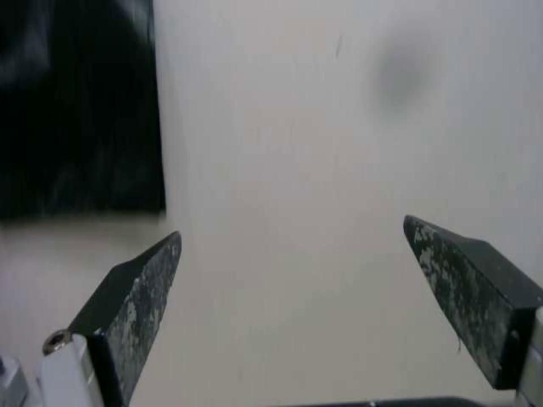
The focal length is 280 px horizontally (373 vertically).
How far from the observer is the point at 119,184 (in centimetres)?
39.0

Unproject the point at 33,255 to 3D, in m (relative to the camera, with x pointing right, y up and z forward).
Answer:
(-0.399, -0.063, 0.452)

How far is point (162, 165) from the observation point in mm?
377

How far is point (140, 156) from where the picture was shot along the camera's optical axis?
1.225 ft

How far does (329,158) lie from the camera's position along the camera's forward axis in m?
0.44

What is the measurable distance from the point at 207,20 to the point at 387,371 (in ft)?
1.81

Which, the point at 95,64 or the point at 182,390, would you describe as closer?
the point at 95,64

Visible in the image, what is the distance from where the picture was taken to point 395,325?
1.643ft

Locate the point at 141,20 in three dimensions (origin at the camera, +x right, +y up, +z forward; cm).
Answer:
(-16.8, 17.8, 34.9)

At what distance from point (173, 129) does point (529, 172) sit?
584mm

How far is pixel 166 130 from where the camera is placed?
0.42 m

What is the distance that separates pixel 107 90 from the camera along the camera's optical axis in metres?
0.37

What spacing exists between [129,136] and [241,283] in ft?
0.81

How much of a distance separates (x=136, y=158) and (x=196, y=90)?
116 millimetres

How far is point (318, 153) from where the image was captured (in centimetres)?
43.9

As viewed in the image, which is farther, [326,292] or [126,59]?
[326,292]

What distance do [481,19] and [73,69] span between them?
23.25 inches

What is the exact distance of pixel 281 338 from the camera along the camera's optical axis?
499mm

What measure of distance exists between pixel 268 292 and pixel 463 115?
0.39m

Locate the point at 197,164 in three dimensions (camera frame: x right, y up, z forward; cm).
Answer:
(-11.9, 4.9, 43.6)
